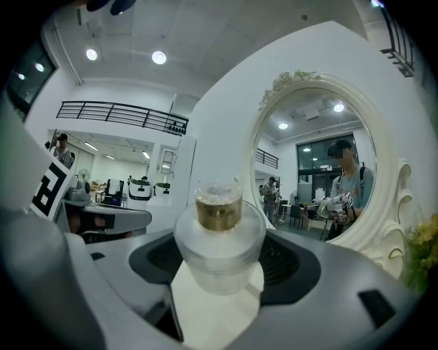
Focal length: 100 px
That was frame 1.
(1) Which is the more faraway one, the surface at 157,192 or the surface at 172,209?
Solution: The surface at 157,192
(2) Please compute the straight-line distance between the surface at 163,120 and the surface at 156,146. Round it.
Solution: 1.2m
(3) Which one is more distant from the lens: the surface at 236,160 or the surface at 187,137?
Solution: The surface at 187,137
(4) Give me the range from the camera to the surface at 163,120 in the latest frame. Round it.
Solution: 3.4m
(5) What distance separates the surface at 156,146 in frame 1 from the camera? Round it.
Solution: 3.0m
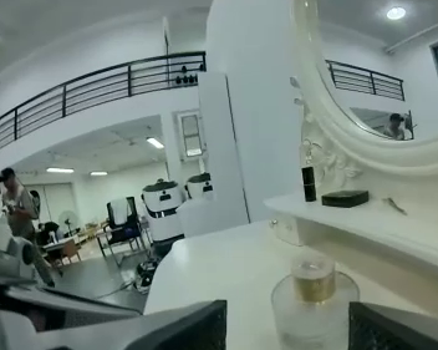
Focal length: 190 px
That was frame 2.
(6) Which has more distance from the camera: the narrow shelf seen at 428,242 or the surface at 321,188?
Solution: The surface at 321,188
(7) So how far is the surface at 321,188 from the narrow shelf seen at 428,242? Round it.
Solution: 0.3m
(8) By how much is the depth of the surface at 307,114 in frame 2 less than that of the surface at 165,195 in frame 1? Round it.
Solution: 2.1m
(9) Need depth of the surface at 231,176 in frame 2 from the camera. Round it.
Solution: 1.7m
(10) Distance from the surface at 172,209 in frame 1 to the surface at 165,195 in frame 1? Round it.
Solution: 1.3m
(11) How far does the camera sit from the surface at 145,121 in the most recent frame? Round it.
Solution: 3.8m
